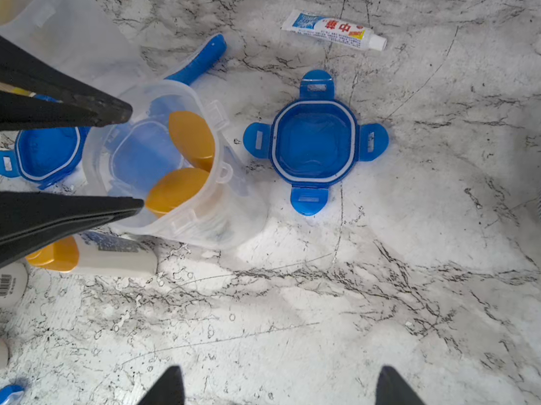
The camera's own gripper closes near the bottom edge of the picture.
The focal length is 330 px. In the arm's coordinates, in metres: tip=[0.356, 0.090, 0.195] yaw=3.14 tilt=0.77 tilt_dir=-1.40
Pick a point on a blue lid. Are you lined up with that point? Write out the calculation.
Blue lid: pixel (315, 142)
Where the gripper would land if lowered straight down: (319, 336)
Error right in the picture ≈ 0.001 m
Error up in the picture ≈ 0.163 m
Picture right, in the arm's axes = (cos(yaw), sin(yaw)) = (cos(3.14), sin(3.14)) = (-1.000, 0.002)
Picture up, in the arm's axes = (-sin(yaw), cos(yaw)) = (-0.002, -1.000)
Move = error right * picture right + error up * picture up = 0.001 * (-1.000, 0.002) + 0.163 * (-0.002, -1.000) = (-0.001, -0.163) m
Goal = tip + move = (0.356, 0.090) + (-0.001, -0.163) = (0.355, -0.073) m
Length of the move = sqrt((-0.001)^2 + (-0.163)^2) = 0.163 m
Lined up (within 0.02 m)? 0.163 >= 0.02, so no
